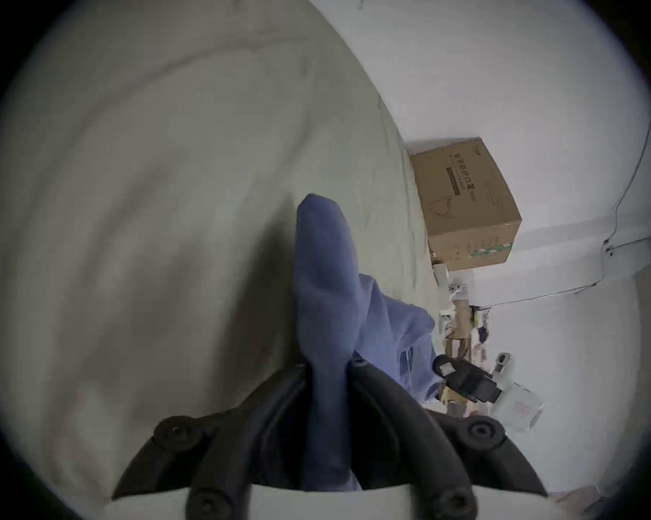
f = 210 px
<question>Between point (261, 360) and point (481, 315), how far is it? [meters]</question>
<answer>3.13 meters</answer>
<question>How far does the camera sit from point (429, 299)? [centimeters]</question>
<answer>62 centimeters</answer>
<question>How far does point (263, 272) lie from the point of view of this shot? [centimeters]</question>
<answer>11 centimeters</answer>
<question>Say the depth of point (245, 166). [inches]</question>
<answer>4 inches</answer>
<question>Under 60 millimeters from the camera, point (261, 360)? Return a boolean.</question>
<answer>False</answer>
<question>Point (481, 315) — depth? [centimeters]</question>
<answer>223 centimeters</answer>
